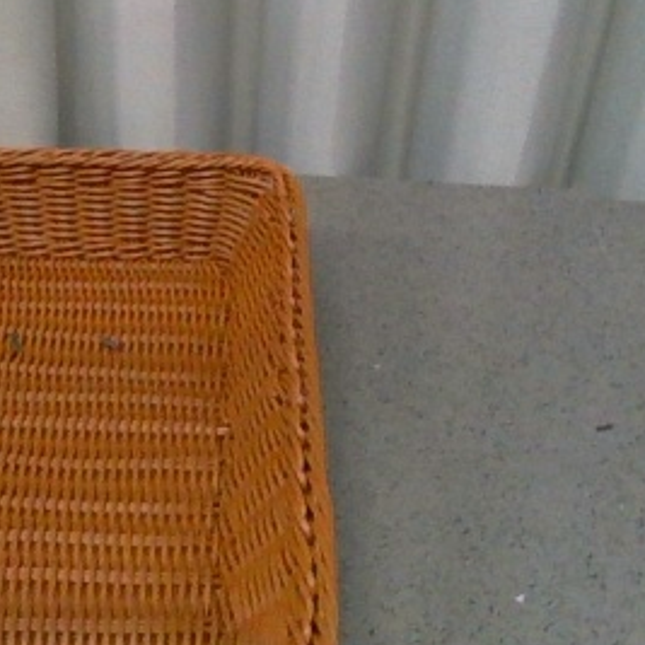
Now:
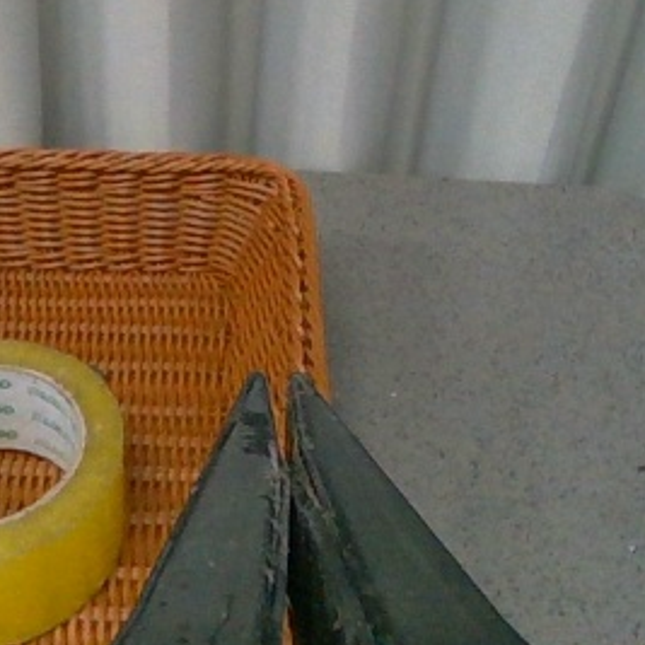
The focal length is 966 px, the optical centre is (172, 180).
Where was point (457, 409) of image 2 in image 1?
[435, 378]
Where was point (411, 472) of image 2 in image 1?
[392, 430]
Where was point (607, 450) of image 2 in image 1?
[569, 413]
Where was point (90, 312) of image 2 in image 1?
[104, 294]
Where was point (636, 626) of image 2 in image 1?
[588, 557]
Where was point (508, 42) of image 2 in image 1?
[486, 54]
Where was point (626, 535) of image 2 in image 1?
[583, 483]
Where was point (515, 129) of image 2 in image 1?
[494, 134]
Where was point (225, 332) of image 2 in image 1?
[226, 310]
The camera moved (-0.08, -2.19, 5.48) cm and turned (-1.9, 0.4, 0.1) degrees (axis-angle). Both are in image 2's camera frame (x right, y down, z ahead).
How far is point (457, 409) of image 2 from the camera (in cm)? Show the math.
Match in image 1: (435, 378)
Lens distortion: small
Without the rotation = (435, 378) rotated by (1.9, -0.4, -0.1) degrees = (426, 344)
Shift in y = 344 - 409 = -65 px
Pixels from centre = 344 - 180 = 164 px
Depth = (focal length * move down - pixels from centre * move ahead) / shift = (966 * (-2.19) - 164 * 5.48) / (-65) = (-2115.54 - 898.72) / (-65) = -3014.26 / (-65) = 46.4 cm
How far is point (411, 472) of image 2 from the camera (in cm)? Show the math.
Match in image 1: (392, 430)
Lens distortion: small
Without the rotation = (392, 430) rotated by (1.9, -0.4, -0.1) degrees = (384, 395)
Shift in y = 395 - 472 = -77 px
Pixels from centre = 395 - 180 = 215 px
Depth = (focal length * move down - pixels from centre * move ahead) / shift = (966 * (-2.19) - 215 * 5.48) / (-77) = (-2115.54 - 1178.2) / (-77) = -3293.74 / (-77) = 42.8 cm
